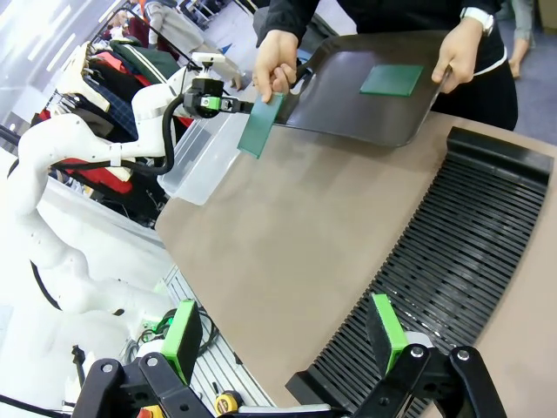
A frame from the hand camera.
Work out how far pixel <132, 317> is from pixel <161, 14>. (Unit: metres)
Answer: 2.856
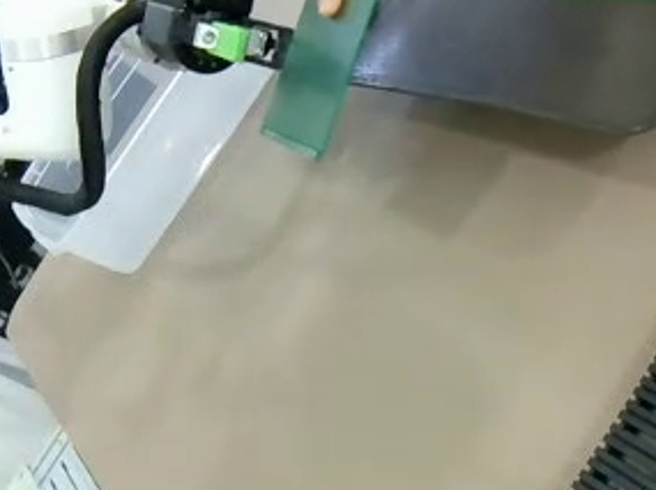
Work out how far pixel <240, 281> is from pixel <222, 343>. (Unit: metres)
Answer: 0.061
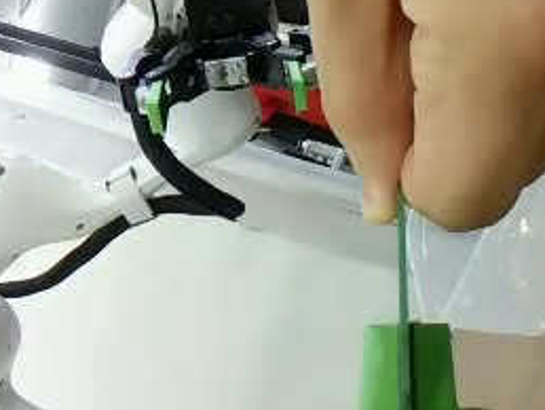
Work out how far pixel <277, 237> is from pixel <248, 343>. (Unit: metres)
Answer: 0.284
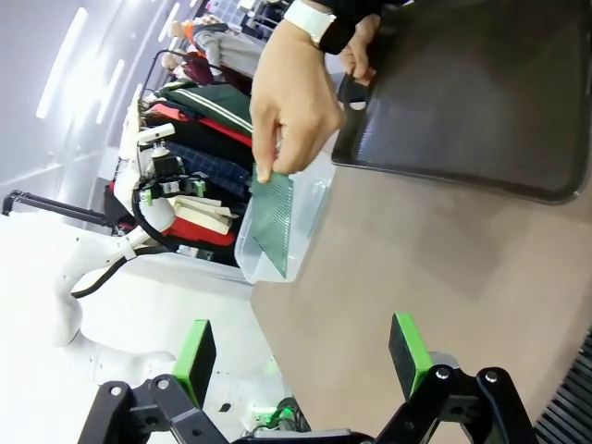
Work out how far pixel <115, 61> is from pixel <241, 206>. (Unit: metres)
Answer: 3.994
